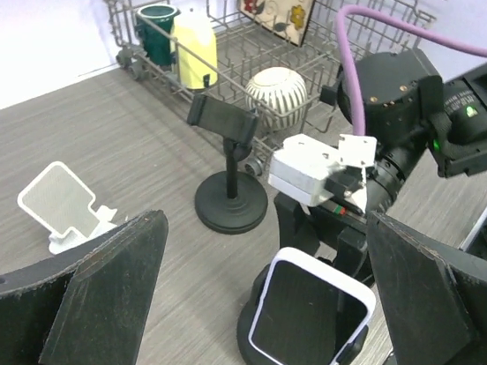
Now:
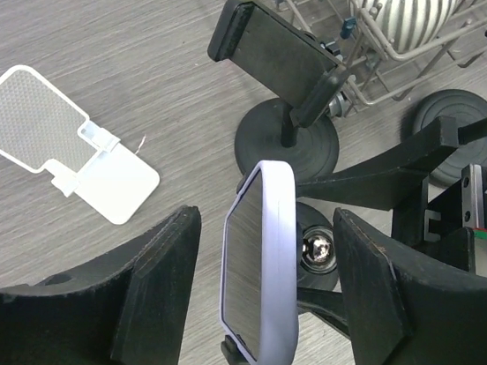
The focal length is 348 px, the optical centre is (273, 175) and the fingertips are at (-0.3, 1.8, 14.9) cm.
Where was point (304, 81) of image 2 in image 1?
[238, 126]
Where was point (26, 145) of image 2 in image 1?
[57, 216]
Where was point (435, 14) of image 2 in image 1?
[296, 101]
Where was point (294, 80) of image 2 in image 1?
[233, 127]
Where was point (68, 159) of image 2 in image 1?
[82, 227]
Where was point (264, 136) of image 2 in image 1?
[214, 194]
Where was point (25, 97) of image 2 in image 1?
[57, 183]
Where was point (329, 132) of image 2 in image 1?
[258, 187]
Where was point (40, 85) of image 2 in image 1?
[67, 175]
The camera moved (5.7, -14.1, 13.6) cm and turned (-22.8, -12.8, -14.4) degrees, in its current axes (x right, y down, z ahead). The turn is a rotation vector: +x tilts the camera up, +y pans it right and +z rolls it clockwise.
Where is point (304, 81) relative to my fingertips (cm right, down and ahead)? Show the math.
Same point in image 1: (238, 126)
Lens distortion: small
Corrected for the turn = (238, 126) rotated by (22.8, 12.8, 14.4) degrees = (352, -31)
Parallax in y = -31 − 81 = -112 px
Pixels from centre = -31 − 175 = -206 px
Depth = (focal length × move down − pixels from centre × move ahead) / parallax = (348 × (-14.1) − (-206) × 13.6) / (-112) = (-4906.8 − (-2801.6)) / (-112) = -2105.2 / (-112) = 18.8 cm
Right of the camera = (x − centre x) × depth / focal length = (304 − 273) × 18.8 / 348 = 1.7 cm
Down from the camera = (y − centre y) × depth / focal length = (81 − 175) × 18.8 / 348 = -5.1 cm
Offset = (right, down, depth) − fingertips = (1.7, -5.1, 18.8) − (-0.3, 1.8, 14.9) = (2.0, -6.9, 3.9) cm
Between the fingers? no
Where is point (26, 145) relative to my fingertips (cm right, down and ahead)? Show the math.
Same point in image 1: (57, 216)
Lens distortion: small
Corrected for the turn = (57, 216) rotated by (22.8, 12.8, 14.4) degrees = (158, 34)
Parallax in x = 158 − 26 = 132 px
Pixels from centre = 158 − 273 = -115 px
Depth = (focal length × move right − pixels from centre × move ahead) / parallax = (348 × 5.7 − (-115) × 13.6) / 132 = (1983.6 − (-1564)) / 132 = 3547.6 / 132 = 26.9 cm
Right of the camera ≈ -19.4 cm
Down from the camera ≈ -2.4 cm
Offset = (right, down, depth) − fingertips = (-19.4, -2.4, 26.9) − (-0.3, 1.8, 14.9) = (-19.1, -4.2, 12.0) cm
Between the fingers? no
